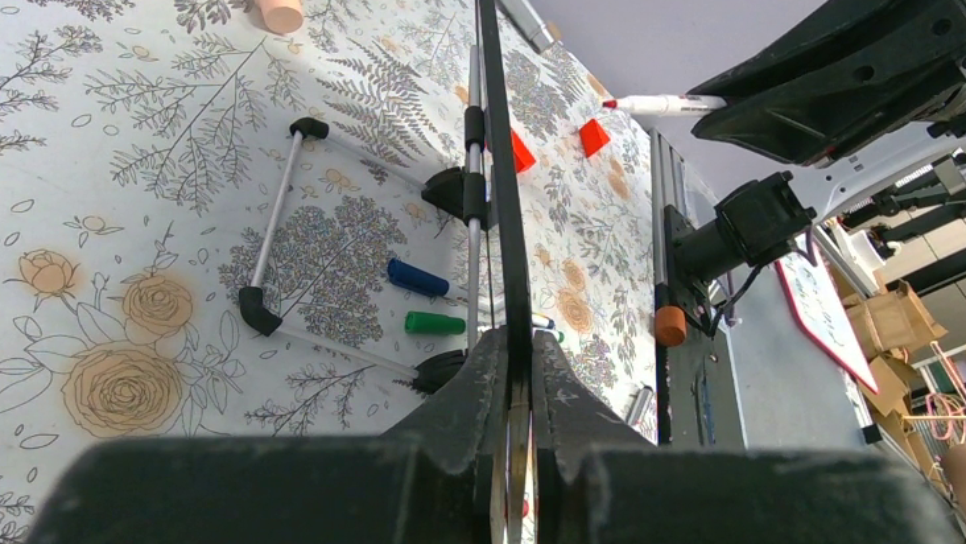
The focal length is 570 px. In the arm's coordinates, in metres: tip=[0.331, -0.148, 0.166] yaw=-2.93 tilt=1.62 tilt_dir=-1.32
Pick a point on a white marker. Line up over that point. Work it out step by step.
White marker: pixel (642, 106)
Going straight down, the gripper lands at: (272, 510)
Error right in the picture ≈ 0.047 m
Error up in the picture ≈ 0.137 m
Picture right, in the arm's axes = (cos(yaw), sin(yaw)) = (cos(-2.93), sin(-2.93)) = (-0.978, -0.210)
Picture up, in the arm's axes = (-sin(yaw), cos(yaw)) = (0.210, -0.978)
Move = error right · picture right + error up · picture up = 0.047 · (-0.978, -0.210) + 0.137 · (0.210, -0.978) = (-0.017, -0.144) m
Target = tip + move = (0.331, -0.148) + (-0.017, -0.144) = (0.314, -0.292) m
Length of the move = √((-0.017)² + (-0.144)²) = 0.145 m
Lined up to begin with (within 0.02 m)? 0.145 ≥ 0.02, so no
